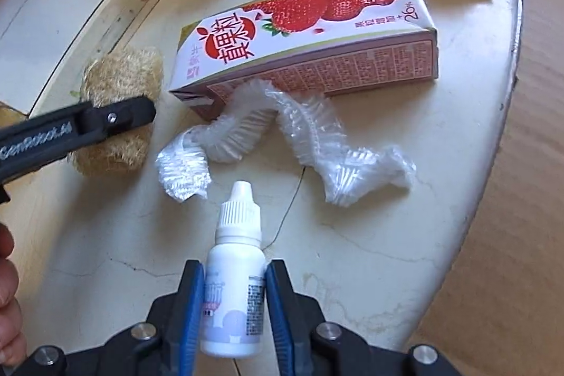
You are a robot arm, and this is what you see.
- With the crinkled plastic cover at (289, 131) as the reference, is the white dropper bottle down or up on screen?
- Down
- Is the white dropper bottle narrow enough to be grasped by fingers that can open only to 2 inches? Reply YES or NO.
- YES
